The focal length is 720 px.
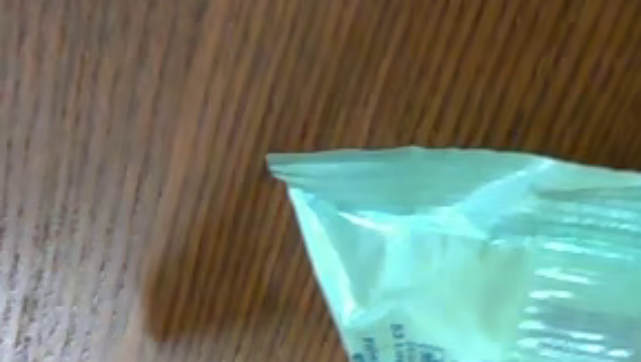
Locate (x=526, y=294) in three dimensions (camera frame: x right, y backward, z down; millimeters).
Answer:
(23, -78, 13)

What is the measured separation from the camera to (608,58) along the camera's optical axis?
0.084 m

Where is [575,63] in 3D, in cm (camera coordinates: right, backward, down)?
(3.2, -8.6, -1.5)

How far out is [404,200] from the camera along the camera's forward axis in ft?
0.288

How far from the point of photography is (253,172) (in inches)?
3.97

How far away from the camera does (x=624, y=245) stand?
0.264 feet

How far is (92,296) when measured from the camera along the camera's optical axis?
0.114m

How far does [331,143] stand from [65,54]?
0.037 meters

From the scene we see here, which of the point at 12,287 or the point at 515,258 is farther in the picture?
the point at 12,287

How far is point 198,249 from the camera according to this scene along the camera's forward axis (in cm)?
10.7

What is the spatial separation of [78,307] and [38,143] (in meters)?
0.026

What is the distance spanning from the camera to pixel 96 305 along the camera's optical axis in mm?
115

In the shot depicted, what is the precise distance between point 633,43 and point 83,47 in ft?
0.231

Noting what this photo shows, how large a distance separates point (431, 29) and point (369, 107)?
13 mm

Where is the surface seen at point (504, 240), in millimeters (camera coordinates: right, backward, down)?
(22, -84, 7)

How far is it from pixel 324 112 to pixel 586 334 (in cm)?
4.4

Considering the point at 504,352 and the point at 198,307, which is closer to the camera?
the point at 504,352

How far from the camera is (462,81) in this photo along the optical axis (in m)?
0.090

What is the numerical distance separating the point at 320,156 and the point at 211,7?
0.91 inches

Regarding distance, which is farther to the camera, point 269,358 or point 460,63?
point 269,358

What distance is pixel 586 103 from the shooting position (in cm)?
8.7
